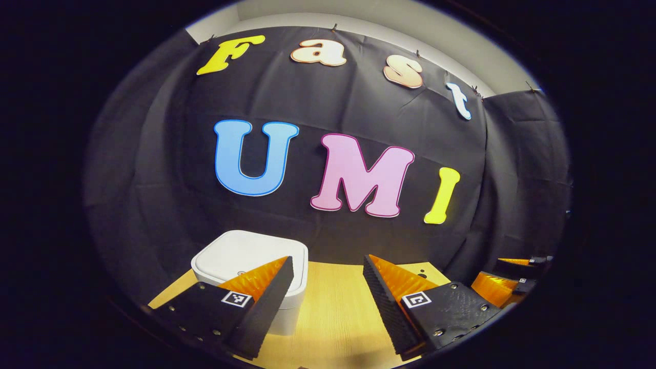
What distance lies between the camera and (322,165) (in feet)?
1.911

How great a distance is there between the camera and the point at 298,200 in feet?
2.000

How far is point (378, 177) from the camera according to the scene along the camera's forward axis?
1.942ft

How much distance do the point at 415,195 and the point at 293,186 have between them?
0.494 meters

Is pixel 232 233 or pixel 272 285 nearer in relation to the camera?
pixel 272 285

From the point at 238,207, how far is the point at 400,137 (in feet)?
2.379

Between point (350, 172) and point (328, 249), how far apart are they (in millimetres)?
389

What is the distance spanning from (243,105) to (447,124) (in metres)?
0.882

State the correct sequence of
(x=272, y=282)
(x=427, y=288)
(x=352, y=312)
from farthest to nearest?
(x=352, y=312) → (x=272, y=282) → (x=427, y=288)

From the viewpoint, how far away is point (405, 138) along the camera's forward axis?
1.859 feet

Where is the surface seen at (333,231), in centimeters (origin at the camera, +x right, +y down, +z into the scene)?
(2.2, 19.2, 65.1)

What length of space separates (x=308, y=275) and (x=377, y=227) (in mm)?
377

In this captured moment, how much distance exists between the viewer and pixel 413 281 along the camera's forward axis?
0.288 ft

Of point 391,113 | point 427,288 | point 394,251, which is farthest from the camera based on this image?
point 394,251

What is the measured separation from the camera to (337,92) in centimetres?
52.5

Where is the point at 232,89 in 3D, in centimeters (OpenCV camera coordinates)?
(-40.1, -47.7, 46.9)

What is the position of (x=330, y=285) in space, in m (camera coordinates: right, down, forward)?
(0.007, 0.437, 0.556)

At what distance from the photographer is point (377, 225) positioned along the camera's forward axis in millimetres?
646

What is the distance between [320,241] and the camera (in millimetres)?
665

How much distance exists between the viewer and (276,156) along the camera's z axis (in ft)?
1.818

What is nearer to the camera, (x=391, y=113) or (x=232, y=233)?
(x=232, y=233)

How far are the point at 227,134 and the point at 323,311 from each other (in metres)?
0.803

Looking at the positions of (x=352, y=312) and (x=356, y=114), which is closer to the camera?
(x=352, y=312)
